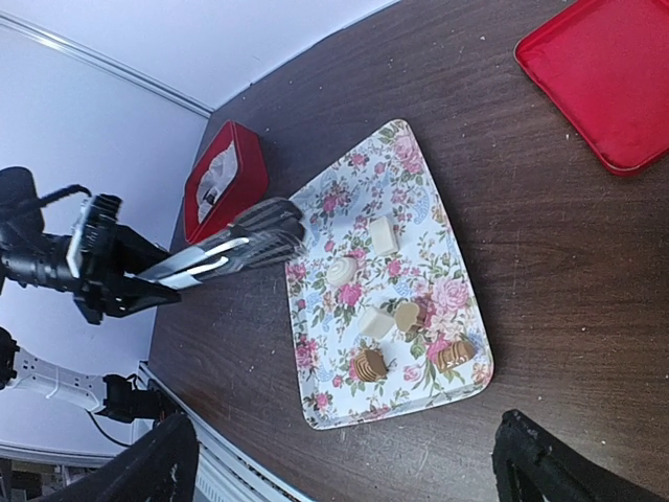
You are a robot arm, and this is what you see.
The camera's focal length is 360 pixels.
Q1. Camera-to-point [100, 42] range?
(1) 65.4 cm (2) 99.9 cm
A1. 1

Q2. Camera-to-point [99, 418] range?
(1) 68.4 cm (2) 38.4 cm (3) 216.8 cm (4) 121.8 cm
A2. 1

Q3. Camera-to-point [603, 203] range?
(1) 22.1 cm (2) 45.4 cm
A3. 1

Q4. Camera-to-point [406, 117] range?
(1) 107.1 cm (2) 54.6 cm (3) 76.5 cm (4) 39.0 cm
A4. 4

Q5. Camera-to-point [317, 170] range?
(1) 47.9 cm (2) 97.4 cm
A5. 1

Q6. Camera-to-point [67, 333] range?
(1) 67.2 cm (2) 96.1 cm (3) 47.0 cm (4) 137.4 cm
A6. 1

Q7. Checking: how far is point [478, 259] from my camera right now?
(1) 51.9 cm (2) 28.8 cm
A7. 2

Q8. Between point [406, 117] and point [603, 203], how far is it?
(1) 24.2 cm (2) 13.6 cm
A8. 1

